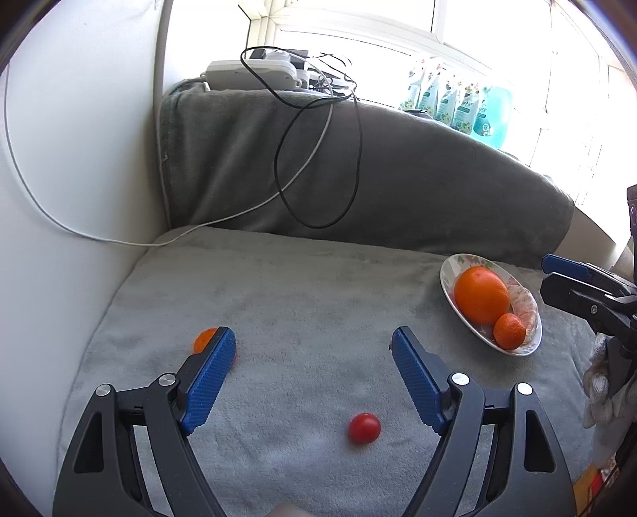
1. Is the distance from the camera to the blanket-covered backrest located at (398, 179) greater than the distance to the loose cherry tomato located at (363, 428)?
yes
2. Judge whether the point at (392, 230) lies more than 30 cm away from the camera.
yes
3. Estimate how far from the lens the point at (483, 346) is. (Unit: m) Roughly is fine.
approx. 0.23 m
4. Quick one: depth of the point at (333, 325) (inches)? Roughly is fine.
approx. 9 in
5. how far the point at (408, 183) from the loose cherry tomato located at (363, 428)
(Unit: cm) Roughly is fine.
approx. 30 cm
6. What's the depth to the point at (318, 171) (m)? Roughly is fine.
approx. 0.30 m
